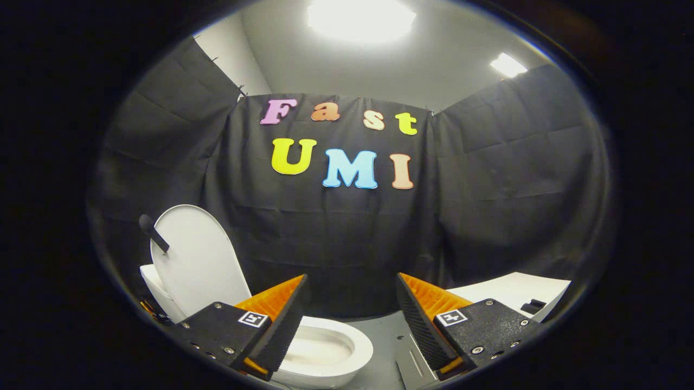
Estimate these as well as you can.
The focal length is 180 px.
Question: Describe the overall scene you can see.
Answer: You are looking through a round fisheye view at a small area enclosed by black cloth, with bright lights on the ceiling and colourful letters reading "Fast UMI" on the back cloth. A white toilet stands at the lower left, and a white surface is partly visible at the lower right. Your two orange and black gripper fingers reach in from the bottom.

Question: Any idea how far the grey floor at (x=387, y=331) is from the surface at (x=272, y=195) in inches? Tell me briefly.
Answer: About 50.7 in apart.

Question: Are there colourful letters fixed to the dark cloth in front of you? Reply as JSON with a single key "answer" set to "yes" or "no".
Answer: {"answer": "yes"}

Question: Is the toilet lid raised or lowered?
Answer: Raised

